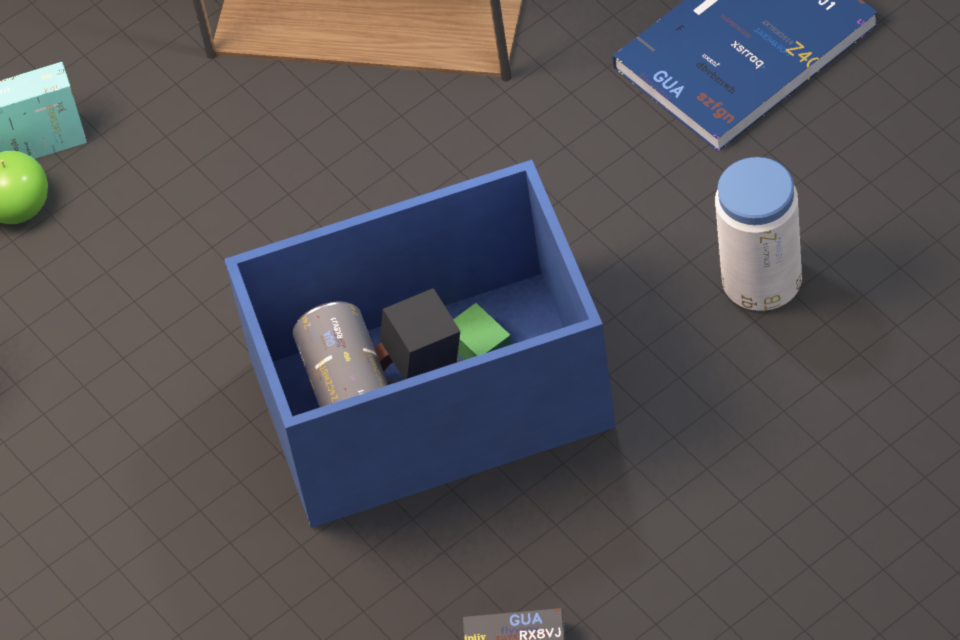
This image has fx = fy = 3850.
Prompt: depth from camera for the jar at pixel (758, 234)
(in m) Answer in JSON.
Response: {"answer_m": 3.55}

Prompt: Estimate how far from the lens the can at pixel (337, 352) is. (in m) Answer in JSON.
Response: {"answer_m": 3.53}

Prompt: Depth of the block at pixel (479, 333) from the viewer? (in m) Answer in JSON.
Response: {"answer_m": 3.63}

Prompt: Find the depth of the spot at (438, 226). (in m) Answer in JSON.
Response: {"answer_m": 3.60}

Prompt: What's the range from the camera to the spot at (447, 351)? (in m) Answer in JSON.
Response: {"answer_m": 3.54}

Prompt: distance the can at pixel (337, 352) and the jar at pixel (758, 234)
(in m) Answer in JSON.
Response: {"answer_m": 0.40}

Prompt: What is the distance between the camera and the spot at (90, 530)? (in m) Answer in JSON.
Response: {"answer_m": 3.60}

Prompt: Would the spot at (246, 118) be more than 2 m from the camera in this shot? Answer in JSON.
Response: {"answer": true}

